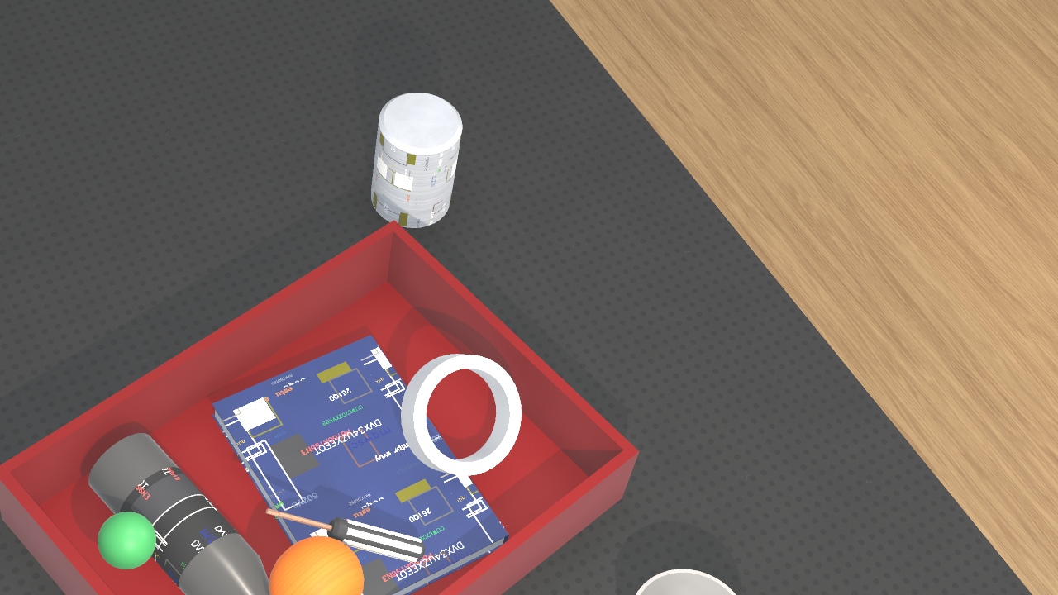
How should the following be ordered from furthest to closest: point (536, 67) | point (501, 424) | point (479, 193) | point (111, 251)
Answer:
point (536, 67)
point (479, 193)
point (111, 251)
point (501, 424)

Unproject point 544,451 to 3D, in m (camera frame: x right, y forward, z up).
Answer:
(0.013, 1.448, -0.130)

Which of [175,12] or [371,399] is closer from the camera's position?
[371,399]

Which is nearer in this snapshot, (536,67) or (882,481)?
(882,481)

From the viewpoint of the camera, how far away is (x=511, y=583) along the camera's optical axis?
4.479 ft

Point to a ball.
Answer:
(126, 540)

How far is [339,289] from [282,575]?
307 millimetres

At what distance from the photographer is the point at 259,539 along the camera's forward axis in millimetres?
1361

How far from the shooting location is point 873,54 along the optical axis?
2.91 meters

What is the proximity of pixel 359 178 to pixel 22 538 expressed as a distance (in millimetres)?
469

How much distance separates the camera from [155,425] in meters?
1.40

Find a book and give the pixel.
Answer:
(356, 465)

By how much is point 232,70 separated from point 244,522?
0.50 metres

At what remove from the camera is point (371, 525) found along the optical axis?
4.471 ft

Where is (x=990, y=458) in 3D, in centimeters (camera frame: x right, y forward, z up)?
(65.8, 244.1, -22.9)

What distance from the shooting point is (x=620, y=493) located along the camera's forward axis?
142.2 centimetres

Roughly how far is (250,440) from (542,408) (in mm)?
243

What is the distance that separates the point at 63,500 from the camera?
1357 mm

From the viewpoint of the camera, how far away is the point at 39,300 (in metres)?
1.47
